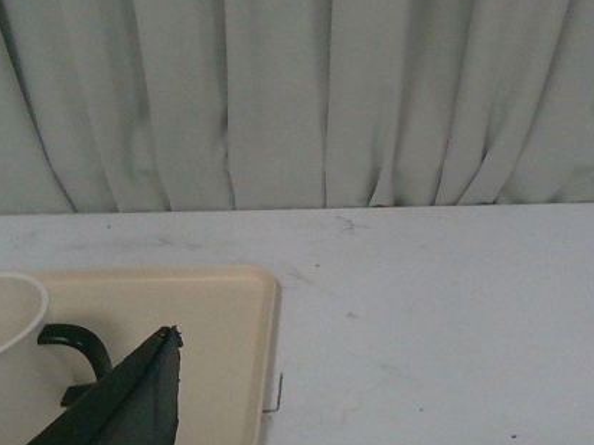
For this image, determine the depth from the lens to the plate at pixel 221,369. 459 millimeters
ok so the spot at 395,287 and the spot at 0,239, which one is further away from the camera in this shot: The spot at 0,239
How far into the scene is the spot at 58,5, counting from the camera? 504 millimeters
